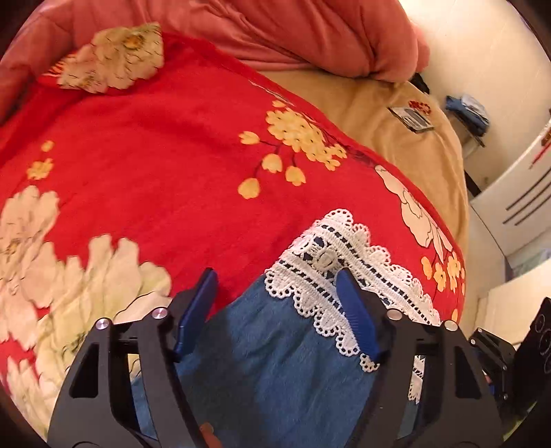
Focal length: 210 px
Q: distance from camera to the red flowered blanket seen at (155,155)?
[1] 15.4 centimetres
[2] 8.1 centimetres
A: 1
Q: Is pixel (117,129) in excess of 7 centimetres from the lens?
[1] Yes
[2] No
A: 1
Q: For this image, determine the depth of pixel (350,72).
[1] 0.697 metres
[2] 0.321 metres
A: 2
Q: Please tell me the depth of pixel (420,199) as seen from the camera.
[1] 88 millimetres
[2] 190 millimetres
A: 2
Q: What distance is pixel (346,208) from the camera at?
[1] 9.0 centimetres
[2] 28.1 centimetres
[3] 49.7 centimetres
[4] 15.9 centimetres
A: 4
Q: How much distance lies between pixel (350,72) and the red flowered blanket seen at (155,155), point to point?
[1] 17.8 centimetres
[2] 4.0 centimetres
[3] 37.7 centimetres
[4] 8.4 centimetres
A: 3
